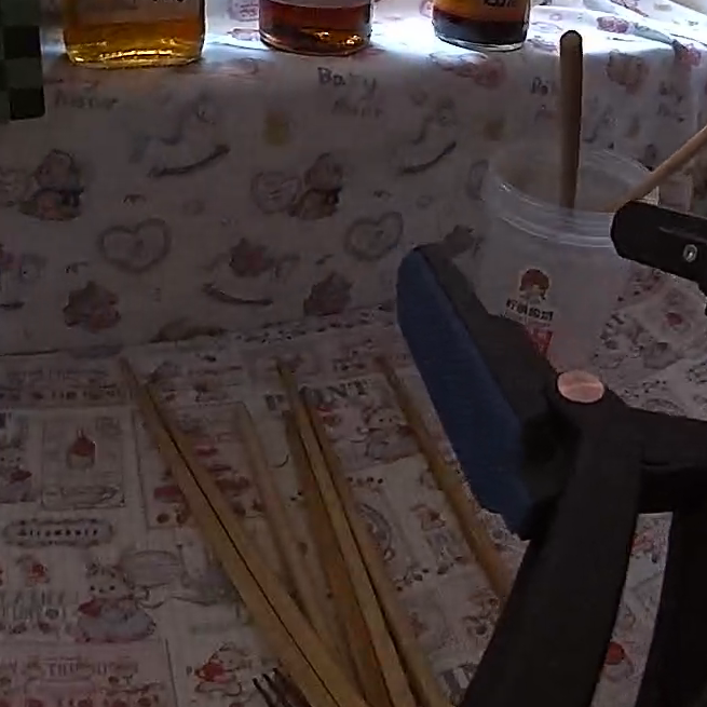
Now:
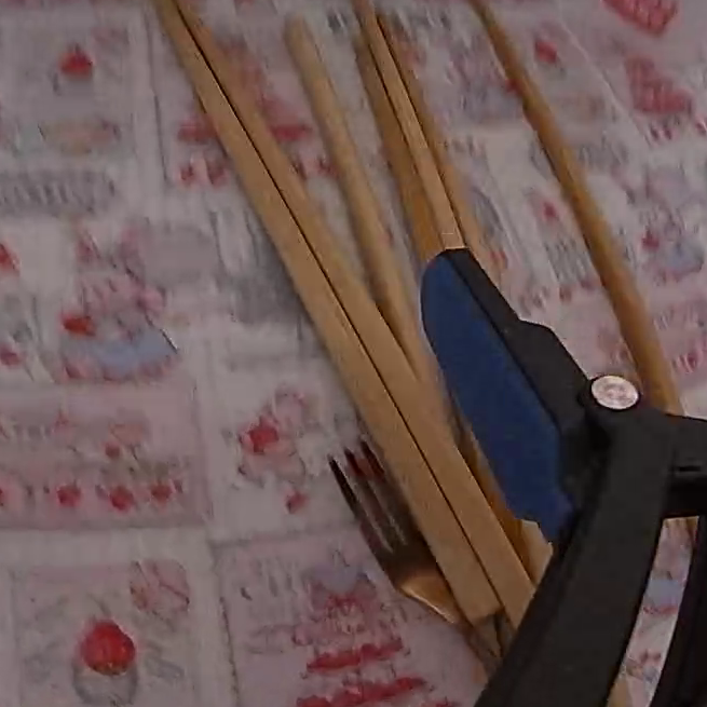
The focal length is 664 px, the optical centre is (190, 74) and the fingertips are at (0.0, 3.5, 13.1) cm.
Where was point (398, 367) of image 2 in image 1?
[302, 628]
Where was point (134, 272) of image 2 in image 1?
[127, 579]
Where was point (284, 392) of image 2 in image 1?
[227, 645]
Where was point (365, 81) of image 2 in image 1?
[290, 442]
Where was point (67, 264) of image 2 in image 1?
[81, 575]
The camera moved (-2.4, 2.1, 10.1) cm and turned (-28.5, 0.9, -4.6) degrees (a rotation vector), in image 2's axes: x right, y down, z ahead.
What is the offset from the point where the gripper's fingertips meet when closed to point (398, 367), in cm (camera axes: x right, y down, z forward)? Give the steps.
Same point in image 1: (302, 628)
Lens distortion: too large to triangulate
Estimated depth ≈ 13.9 cm
Right of the camera ≈ 4.9 cm
Down from the camera ≈ 6.9 cm
Offset = (right, down, depth) - fingertips = (4.9, 6.9, 13.9) - (0.0, 3.5, 13.1) = (4.9, 3.4, 0.8) cm
Is that point where the fingertips would close? no
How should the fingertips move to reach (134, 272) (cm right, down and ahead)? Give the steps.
Same point in image 1: (127, 579)
Lens distortion: too large to triangulate
Estimated depth ≈ 16.0 cm
Right of the camera = (x - centre x) · depth / focal length = (134 - 190) · 16.0 / 664 = -1.3 cm
Down from the camera = (y - centre y) · depth / focal length = (272 - 74) · 16.0 / 664 = 4.8 cm
Offset = (right, down, depth) - fingertips = (-1.3, 4.8, 16.0) - (0.0, 3.5, 13.1) = (-1.3, 1.3, 2.9) cm
Is that point where the fingertips would close? no
